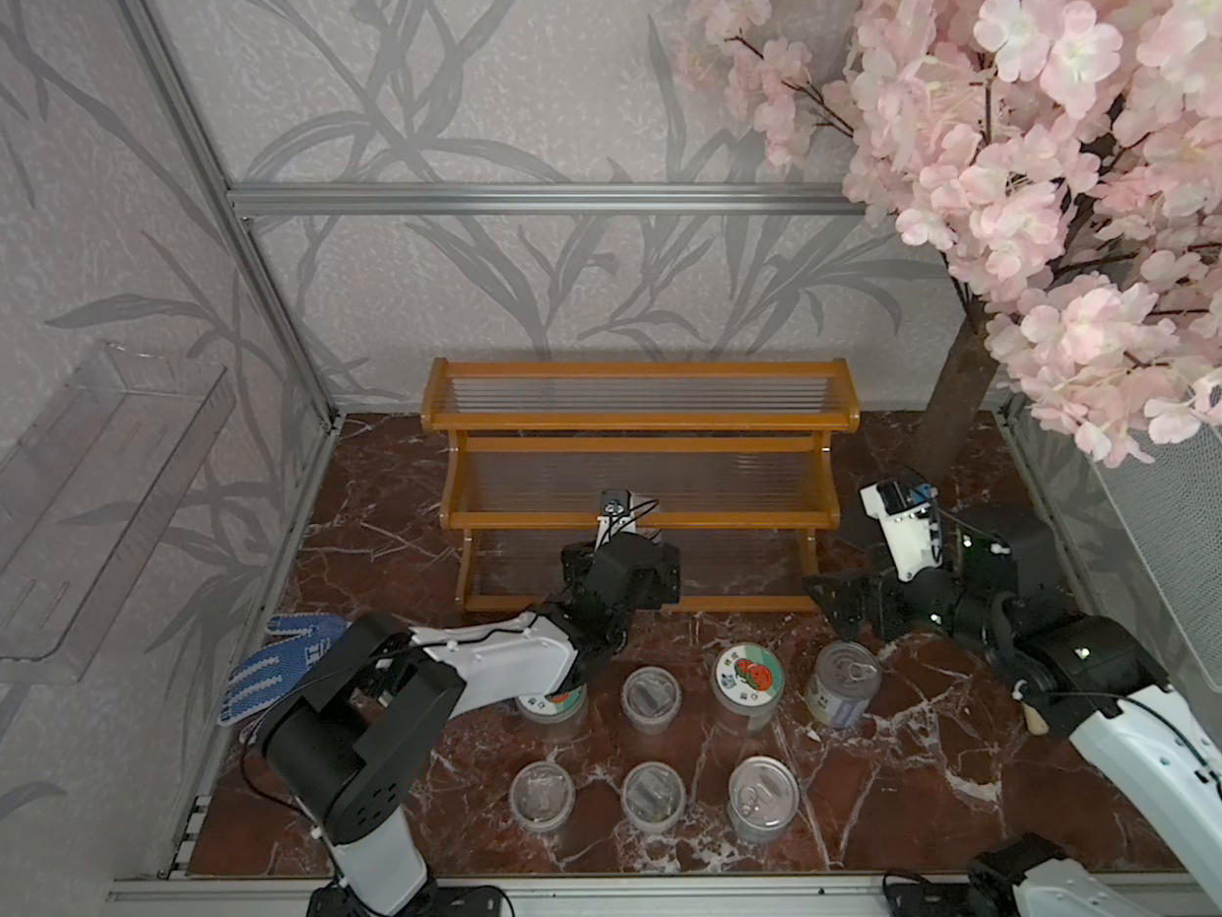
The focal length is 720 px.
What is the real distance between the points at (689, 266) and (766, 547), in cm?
43.0
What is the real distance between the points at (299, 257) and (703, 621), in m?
0.772
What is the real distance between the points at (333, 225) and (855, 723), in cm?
95.6
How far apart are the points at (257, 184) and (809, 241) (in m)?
0.755
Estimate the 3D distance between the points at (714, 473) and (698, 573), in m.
0.208
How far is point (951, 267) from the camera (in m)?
0.579
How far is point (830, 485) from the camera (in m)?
0.909
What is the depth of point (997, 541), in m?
0.545
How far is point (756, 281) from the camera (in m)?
1.091
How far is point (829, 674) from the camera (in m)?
0.852
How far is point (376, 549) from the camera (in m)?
1.059
